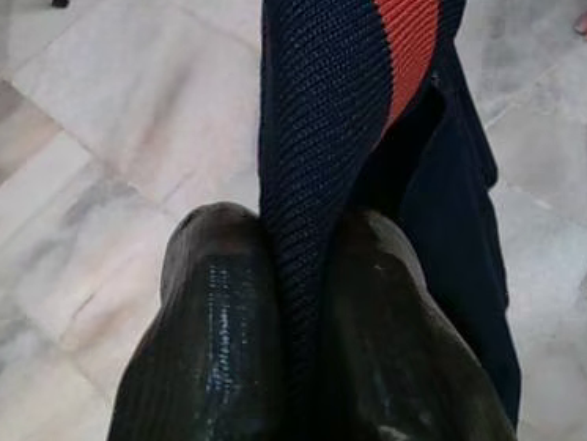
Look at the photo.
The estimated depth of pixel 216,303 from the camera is 6.1 cm.
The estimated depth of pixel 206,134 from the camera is 100.5 cm.
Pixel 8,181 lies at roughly 110.4 cm from the camera.
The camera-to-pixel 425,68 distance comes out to 7.5 cm.
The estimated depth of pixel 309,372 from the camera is 6.9 cm.
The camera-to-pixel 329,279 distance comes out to 6.8 cm.
